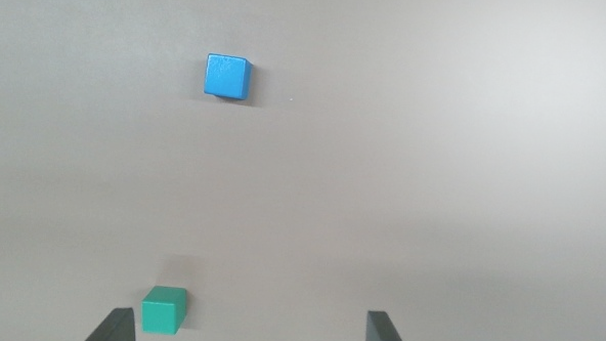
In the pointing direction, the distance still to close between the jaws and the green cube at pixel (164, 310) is 374 mm.
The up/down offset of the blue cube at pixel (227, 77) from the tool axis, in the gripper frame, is 144 mm up.
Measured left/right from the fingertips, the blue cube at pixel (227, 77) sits 52 mm to the left.
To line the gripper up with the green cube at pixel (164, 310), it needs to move 150 mm to the left.
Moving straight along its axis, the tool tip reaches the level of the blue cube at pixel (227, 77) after 350 mm.
